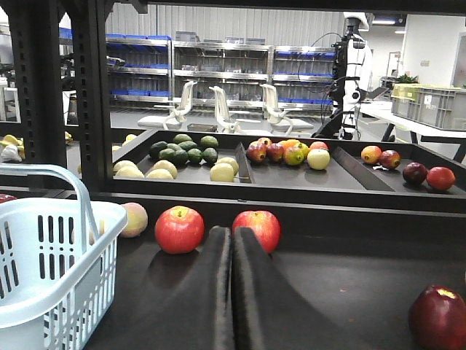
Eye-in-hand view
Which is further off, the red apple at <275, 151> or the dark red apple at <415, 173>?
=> red apple
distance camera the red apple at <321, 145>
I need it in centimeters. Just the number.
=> 148.1
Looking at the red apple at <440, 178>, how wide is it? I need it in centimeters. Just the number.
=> 7.5
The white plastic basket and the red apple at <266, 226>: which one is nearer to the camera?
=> white plastic basket
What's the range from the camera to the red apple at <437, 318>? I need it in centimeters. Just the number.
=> 47.3
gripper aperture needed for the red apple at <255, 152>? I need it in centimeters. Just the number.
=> 7.3
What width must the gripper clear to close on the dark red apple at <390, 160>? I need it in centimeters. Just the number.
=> 7.5
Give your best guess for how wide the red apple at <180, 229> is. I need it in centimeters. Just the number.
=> 9.6
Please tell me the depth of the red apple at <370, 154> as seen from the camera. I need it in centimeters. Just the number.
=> 143.6
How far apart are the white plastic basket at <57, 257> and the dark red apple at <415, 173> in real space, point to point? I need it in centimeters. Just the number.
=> 108.2
